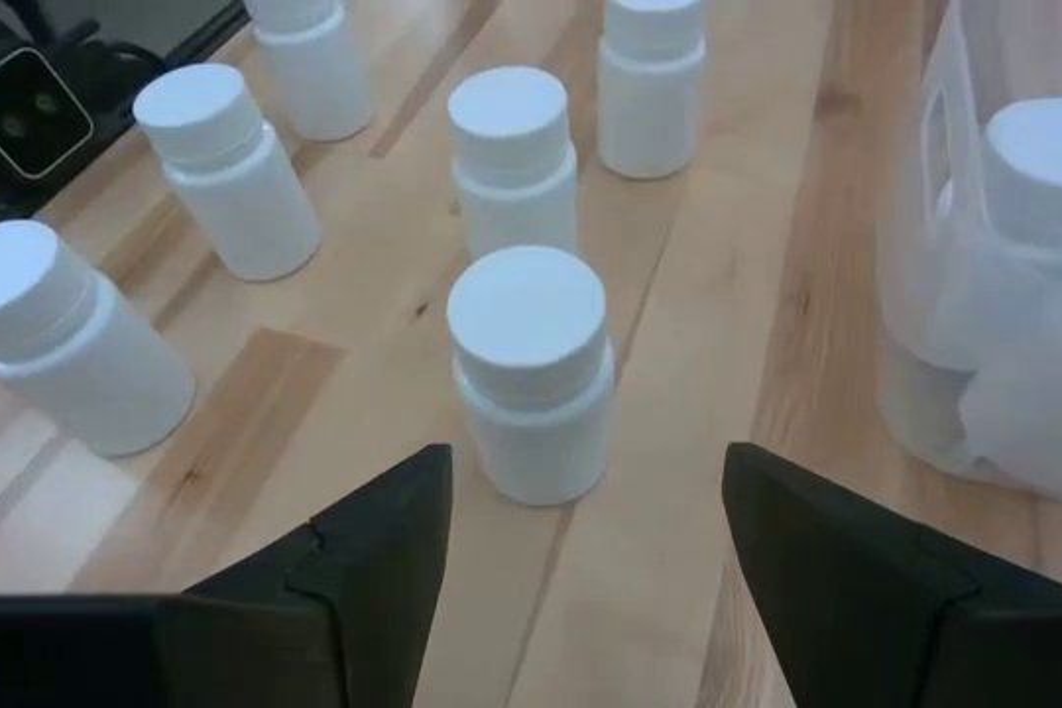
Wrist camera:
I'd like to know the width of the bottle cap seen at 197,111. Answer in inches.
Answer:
For the bottle cap seen at 197,111, the width is 1.3 in.
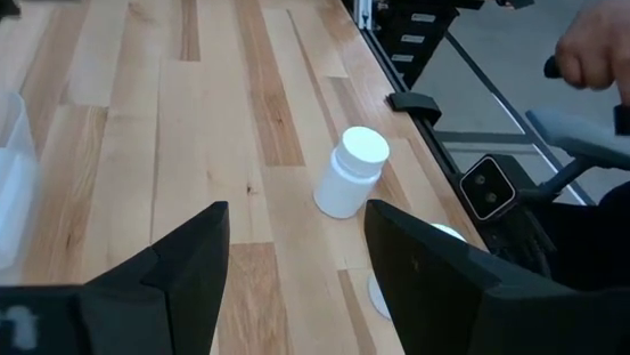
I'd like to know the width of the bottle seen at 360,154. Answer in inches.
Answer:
For the bottle seen at 360,154, the width is 1.4 in.
